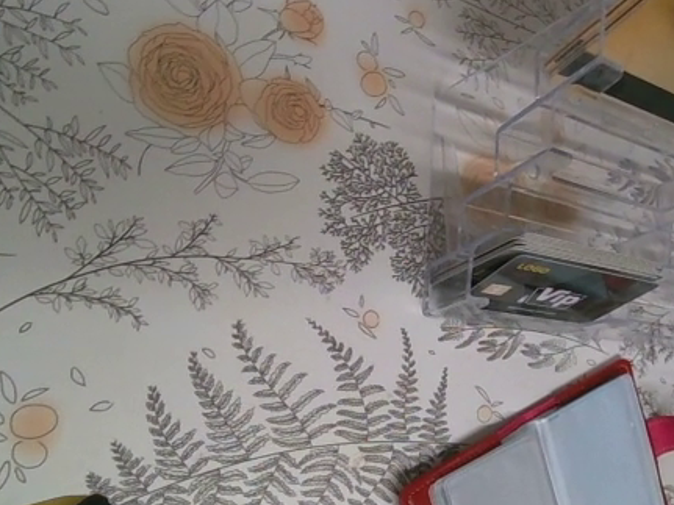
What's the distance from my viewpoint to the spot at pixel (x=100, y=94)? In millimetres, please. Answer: Around 222 millimetres.
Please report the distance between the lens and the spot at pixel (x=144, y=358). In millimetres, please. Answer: 214 millimetres or so.
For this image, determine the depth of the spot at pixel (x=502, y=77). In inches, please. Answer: That's 12.0 inches.
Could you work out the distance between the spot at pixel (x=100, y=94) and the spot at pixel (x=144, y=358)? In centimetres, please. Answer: About 9.2 centimetres, straight-line.
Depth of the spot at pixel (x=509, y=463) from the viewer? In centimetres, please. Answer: Close to 26.4 centimetres.
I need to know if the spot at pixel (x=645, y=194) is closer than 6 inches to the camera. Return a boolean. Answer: False
